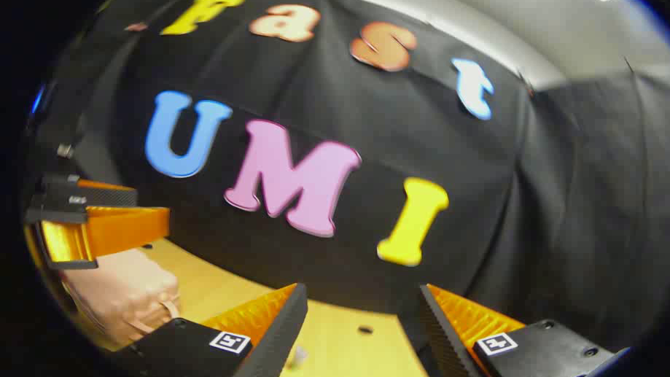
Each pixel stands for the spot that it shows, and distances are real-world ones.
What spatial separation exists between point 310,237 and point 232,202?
0.937 ft

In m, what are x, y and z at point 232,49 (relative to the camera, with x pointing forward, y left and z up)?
(0.730, 0.444, 0.631)

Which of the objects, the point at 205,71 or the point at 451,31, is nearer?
the point at 205,71

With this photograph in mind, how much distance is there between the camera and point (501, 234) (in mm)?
763

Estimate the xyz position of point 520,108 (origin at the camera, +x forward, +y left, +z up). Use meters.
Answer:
(0.851, -0.945, 0.474)

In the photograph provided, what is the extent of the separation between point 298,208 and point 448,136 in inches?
24.51

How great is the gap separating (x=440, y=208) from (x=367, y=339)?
0.587 meters

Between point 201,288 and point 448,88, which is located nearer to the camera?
point 201,288

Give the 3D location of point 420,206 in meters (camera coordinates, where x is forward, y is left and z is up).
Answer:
(0.757, -0.290, -0.072)

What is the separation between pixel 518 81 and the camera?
0.873 meters

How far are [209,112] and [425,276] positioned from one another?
103.1 cm

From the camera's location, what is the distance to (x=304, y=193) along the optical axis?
0.730 m

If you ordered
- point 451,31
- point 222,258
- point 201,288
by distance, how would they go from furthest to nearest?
point 451,31
point 222,258
point 201,288

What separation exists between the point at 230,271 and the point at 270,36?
1044 millimetres

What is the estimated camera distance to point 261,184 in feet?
2.387

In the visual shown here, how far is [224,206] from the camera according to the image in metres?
0.721

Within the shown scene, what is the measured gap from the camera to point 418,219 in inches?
29.67

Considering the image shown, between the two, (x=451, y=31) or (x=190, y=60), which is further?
(x=451, y=31)

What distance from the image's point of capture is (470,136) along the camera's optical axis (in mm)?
801

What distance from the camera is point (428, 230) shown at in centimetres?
75.6

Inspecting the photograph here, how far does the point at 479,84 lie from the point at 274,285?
1.297m

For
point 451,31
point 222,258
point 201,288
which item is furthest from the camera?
point 451,31

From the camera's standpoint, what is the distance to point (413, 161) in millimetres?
768
